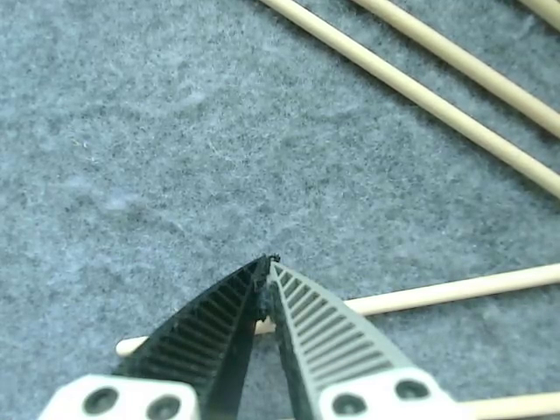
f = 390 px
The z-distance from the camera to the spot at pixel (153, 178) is 5.5 inches.
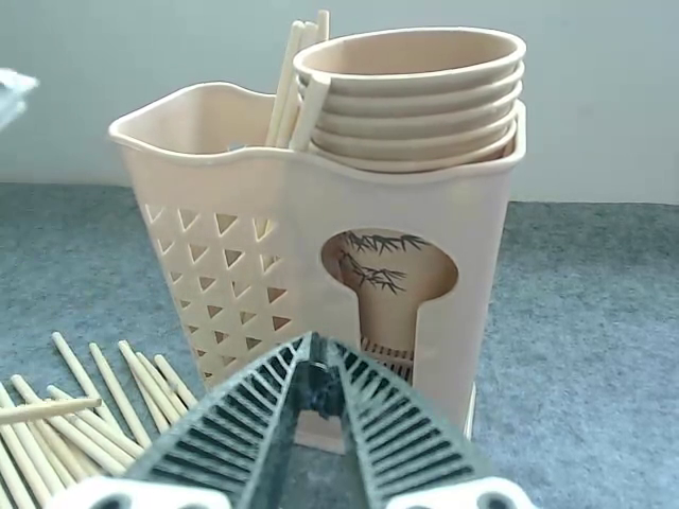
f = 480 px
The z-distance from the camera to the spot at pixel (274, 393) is 4.1 inches.
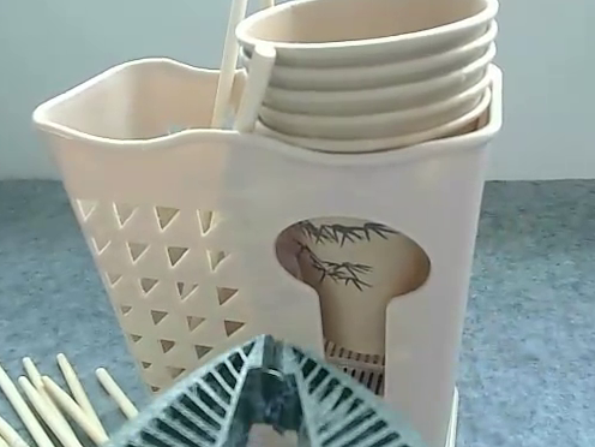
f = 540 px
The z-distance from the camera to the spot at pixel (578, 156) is 17.1 inches.
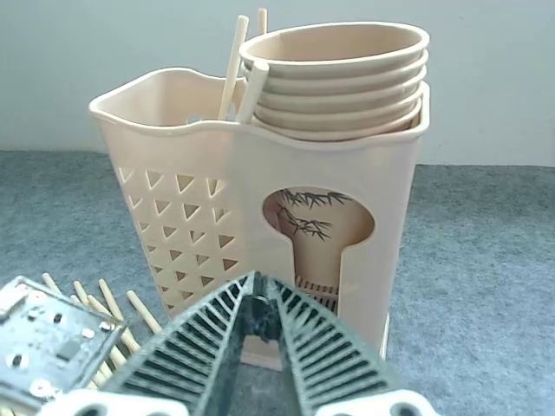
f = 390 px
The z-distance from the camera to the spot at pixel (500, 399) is 8.6 inches.
